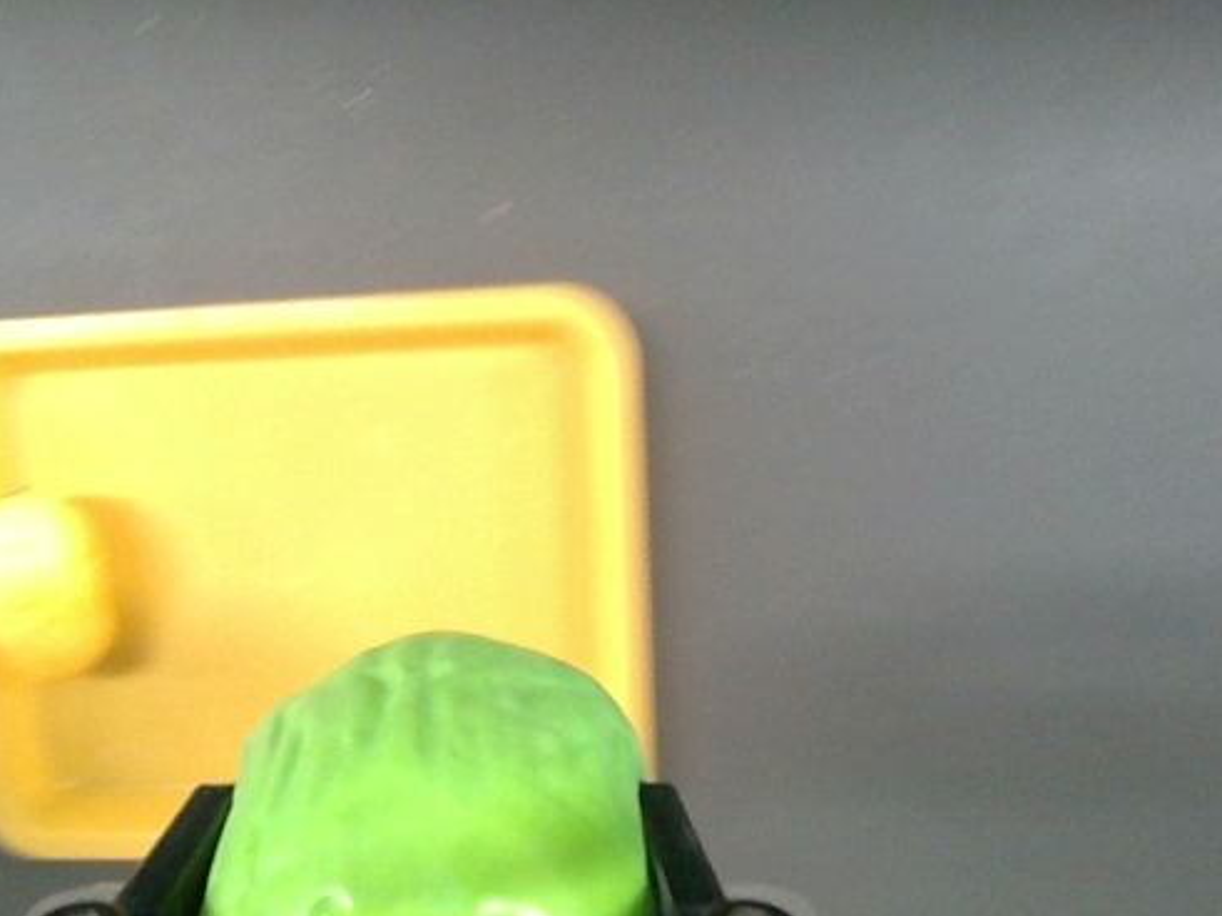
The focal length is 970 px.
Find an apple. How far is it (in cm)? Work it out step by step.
Position in the image: (424, 862)
Endpoints: (212, 864), (648, 864)
Apparent size = 648 - 212 = 436 px
Real size ≈ 5.9 cm
Distance = focal length * real size / apparent size = 970 * 5.9 / 436 = 13.1 cm
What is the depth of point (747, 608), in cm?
45.3
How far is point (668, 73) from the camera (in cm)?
42.1
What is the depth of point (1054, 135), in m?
0.412
